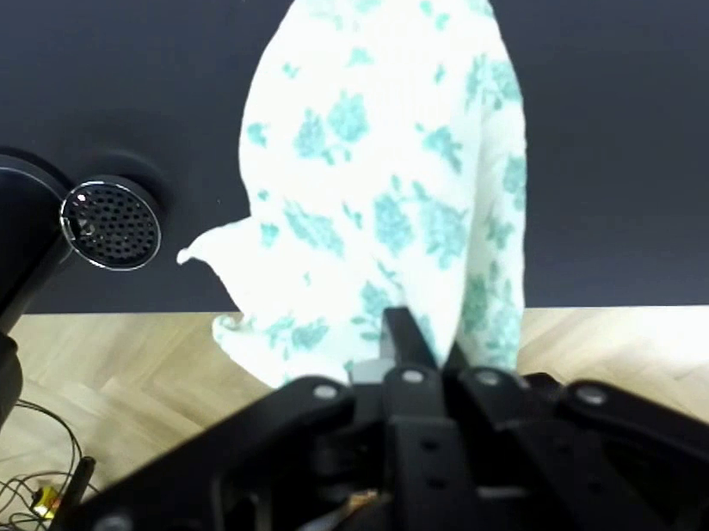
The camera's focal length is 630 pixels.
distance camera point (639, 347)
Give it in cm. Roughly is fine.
about 154 cm
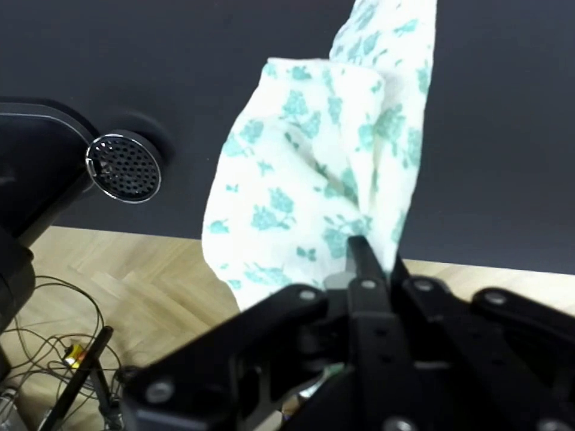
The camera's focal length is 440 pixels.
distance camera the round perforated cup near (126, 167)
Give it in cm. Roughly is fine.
about 52 cm
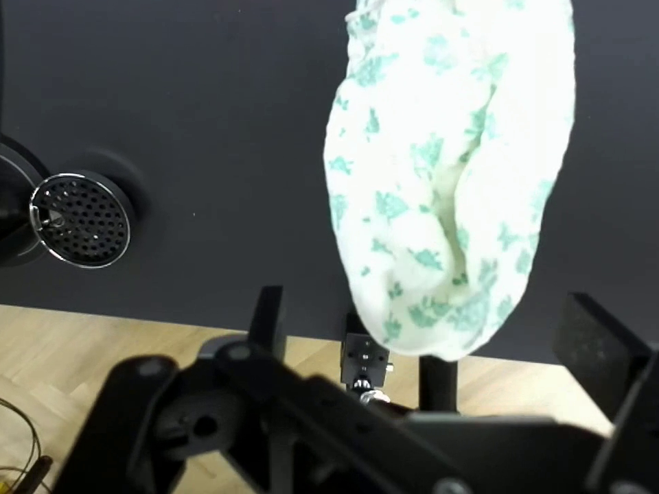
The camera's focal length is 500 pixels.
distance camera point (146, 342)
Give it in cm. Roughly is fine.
about 146 cm
